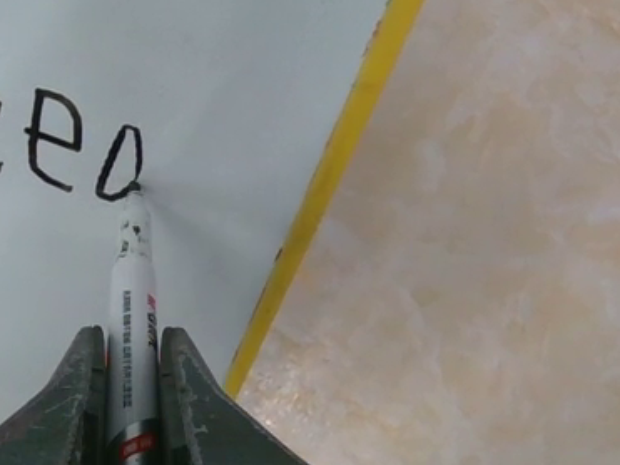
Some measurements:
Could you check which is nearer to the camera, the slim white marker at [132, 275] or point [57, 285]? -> the slim white marker at [132, 275]
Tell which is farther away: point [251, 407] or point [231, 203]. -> point [251, 407]
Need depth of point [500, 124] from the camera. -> approx. 14.7 in
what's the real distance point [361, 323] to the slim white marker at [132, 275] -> approx. 9.0 in
